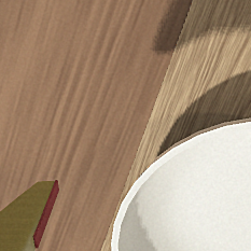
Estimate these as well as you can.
Operator: Which sits closer to the camera, the point at x=27, y=39 or the point at x=77, y=247, in this frame?
Robot: the point at x=27, y=39
Operator: Depth of the bowl seen at x=237, y=231 from the viewer?
Robot: about 0.217 meters
Operator: How far apart, point to point, are the bowl seen at x=237, y=231 and the point at x=166, y=121?
Robot: about 0.073 meters
